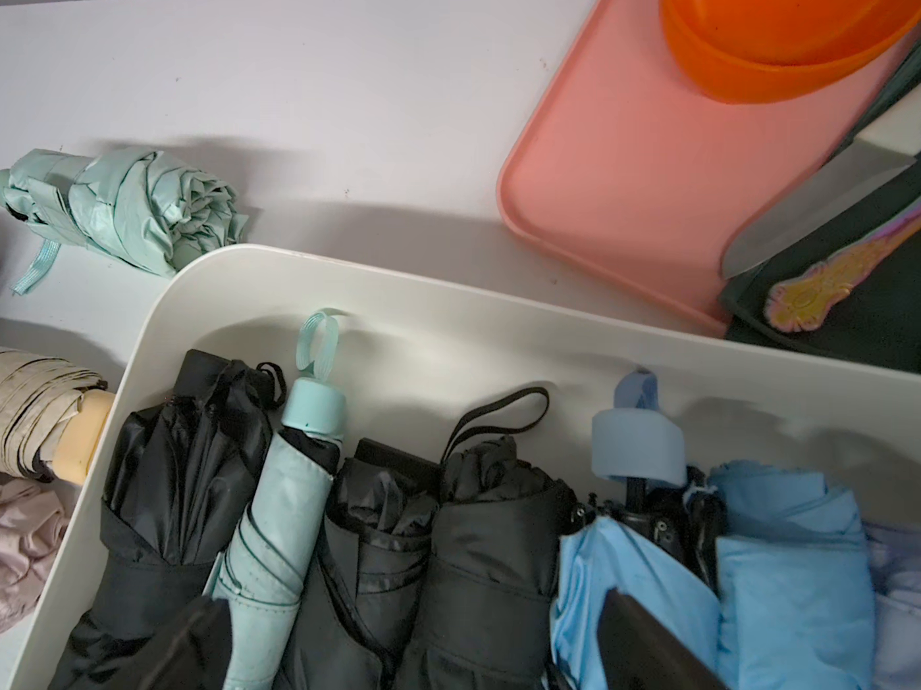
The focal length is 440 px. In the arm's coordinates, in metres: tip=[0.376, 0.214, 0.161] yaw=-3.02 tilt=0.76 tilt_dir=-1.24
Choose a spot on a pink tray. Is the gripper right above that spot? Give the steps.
Pink tray: pixel (642, 170)
Where the gripper would land: (454, 561)
Offset right in the picture: about 0.110 m
Offset up in the picture: about 0.197 m
Picture right, in the arm's axes = (cos(yaw), sin(yaw)) = (cos(-3.02), sin(-3.02)) = (-0.993, -0.121)
Picture up, in the arm's axes = (-sin(yaw), cos(yaw)) = (0.121, -0.993)
Move = offset right * picture right + offset up * picture up = 0.110 * (-0.993, -0.121) + 0.197 * (0.121, -0.993) = (-0.085, -0.209) m
Goal = tip + move = (0.376, 0.214) + (-0.085, -0.209) = (0.291, 0.005) m
Length of the move = sqrt((-0.085)^2 + (-0.209)^2) = 0.226 m
Lined up (within 0.02 m)? 0.226 >= 0.02, so no
